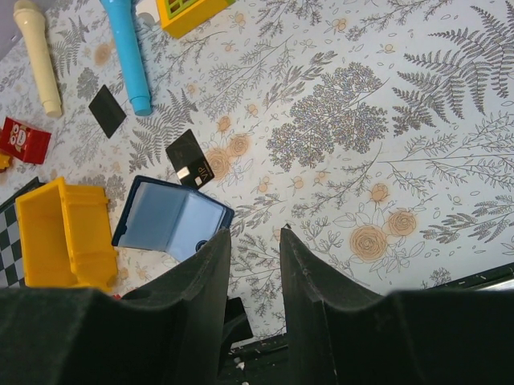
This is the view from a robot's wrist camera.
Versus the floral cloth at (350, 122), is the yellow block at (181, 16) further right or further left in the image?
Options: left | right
left

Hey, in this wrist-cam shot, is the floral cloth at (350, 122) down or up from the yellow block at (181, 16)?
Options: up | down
down

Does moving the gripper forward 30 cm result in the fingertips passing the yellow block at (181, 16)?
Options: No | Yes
No

